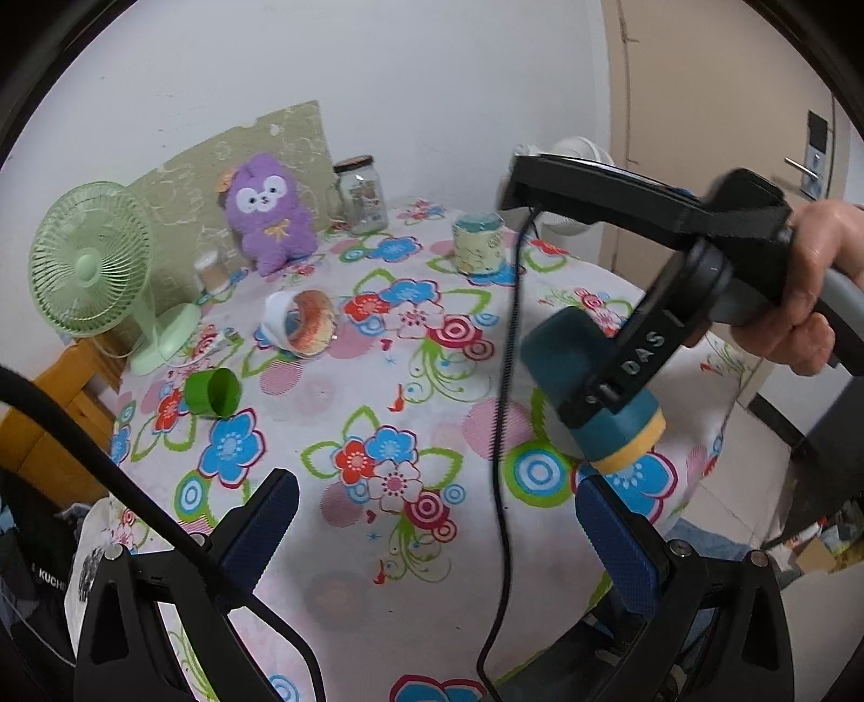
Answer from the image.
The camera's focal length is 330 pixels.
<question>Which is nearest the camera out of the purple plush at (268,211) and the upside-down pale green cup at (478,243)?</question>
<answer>Closer: the upside-down pale green cup</answer>
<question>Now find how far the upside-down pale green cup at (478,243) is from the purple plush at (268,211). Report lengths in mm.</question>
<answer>Somewhere around 369 millimetres.</answer>
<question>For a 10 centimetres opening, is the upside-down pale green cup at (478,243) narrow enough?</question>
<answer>yes</answer>
